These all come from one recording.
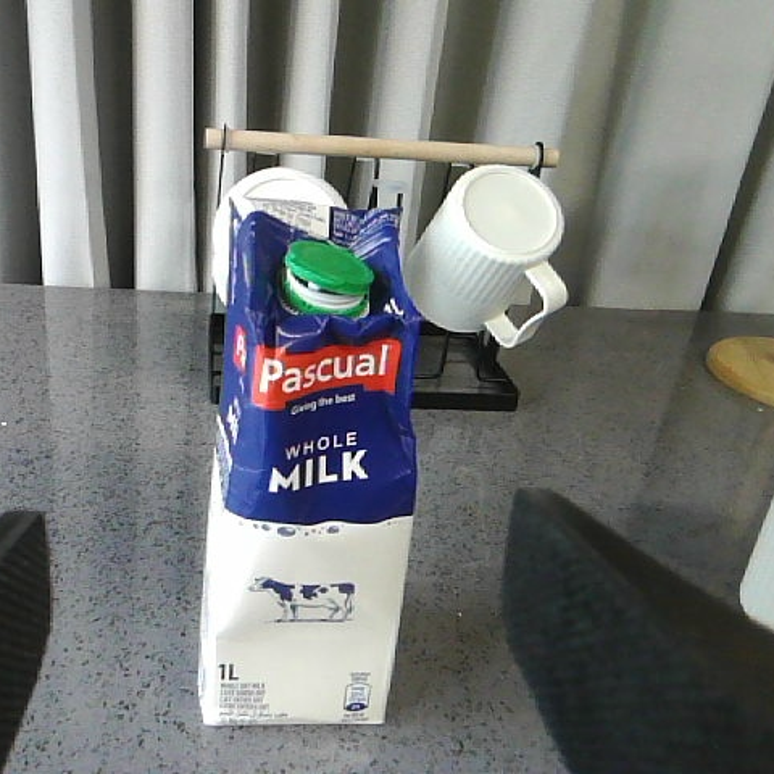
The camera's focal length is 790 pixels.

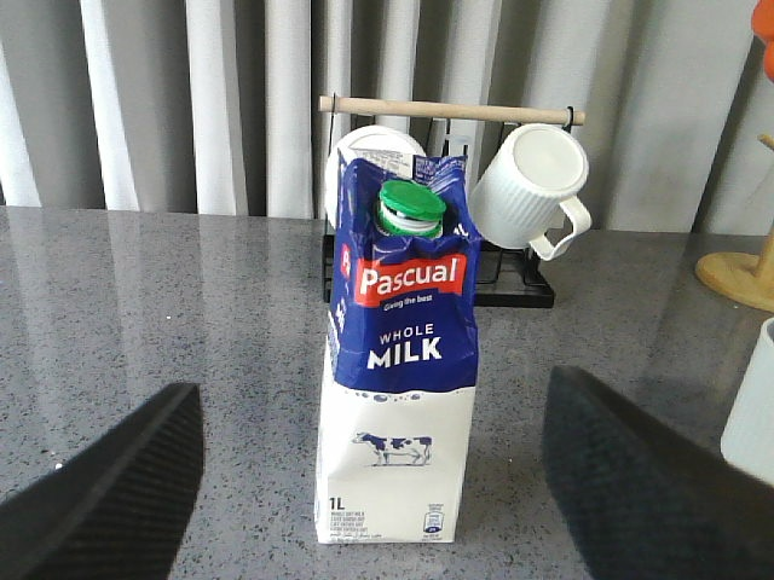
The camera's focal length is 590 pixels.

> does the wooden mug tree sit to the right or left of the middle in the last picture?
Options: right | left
right
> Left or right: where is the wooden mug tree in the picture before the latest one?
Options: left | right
right
